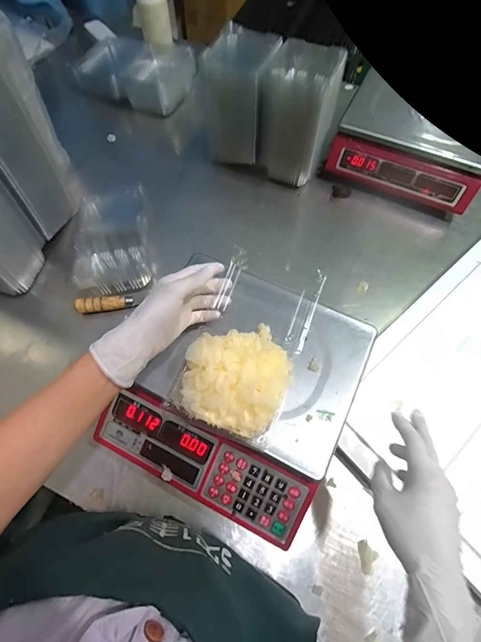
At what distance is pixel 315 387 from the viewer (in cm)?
43.2

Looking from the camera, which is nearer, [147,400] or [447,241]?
[147,400]

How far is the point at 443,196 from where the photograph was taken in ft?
2.17

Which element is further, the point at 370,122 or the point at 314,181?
the point at 314,181

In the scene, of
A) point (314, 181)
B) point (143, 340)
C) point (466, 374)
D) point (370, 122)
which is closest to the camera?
point (143, 340)

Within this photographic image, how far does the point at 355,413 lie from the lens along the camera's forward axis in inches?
19.67

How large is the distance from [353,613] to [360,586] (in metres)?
0.03

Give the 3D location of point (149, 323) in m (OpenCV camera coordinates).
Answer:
(-0.097, 0.003, 0.356)

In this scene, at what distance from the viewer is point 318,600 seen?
41.9cm

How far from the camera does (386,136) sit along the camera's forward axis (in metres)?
0.64

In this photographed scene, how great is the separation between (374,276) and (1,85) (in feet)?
2.12

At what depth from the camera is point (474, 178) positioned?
24.56 inches

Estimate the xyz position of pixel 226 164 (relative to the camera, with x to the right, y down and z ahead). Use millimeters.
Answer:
(-31, -347, 746)

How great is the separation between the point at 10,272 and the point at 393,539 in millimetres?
622

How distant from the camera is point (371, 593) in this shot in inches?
16.67

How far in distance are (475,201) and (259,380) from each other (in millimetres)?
684

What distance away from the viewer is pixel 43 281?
24.54 inches

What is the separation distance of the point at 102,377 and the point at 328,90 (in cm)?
58.8

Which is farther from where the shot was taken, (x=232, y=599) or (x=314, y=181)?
(x=314, y=181)

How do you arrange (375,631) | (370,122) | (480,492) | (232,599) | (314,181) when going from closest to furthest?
(232,599)
(375,631)
(480,492)
(370,122)
(314,181)

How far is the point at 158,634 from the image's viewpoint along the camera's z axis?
20.1 centimetres

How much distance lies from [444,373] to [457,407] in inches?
2.08

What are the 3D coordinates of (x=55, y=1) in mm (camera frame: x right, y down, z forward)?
(-556, -963, 1010)
